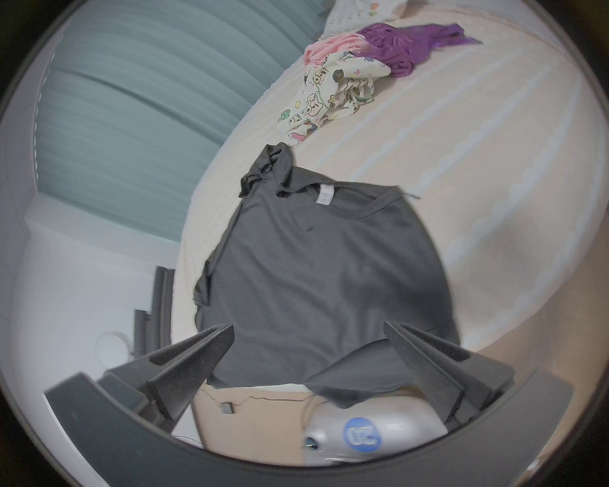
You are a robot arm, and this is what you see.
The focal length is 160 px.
Please tell me the depth of the surface at (355, 158) as seen from the camera.
Approximately 21.6 cm.
Depth difference? the surface at (252, 149) vs. the surface at (319, 128).
Approximately 23.6 cm.
Which has more distance from the camera: the surface at (251, 382) or the surface at (219, 386)?
The surface at (219, 386).
Give me the direct distance from the surface at (196, 124) to the surface at (252, 149).
Approximately 121.7 cm.
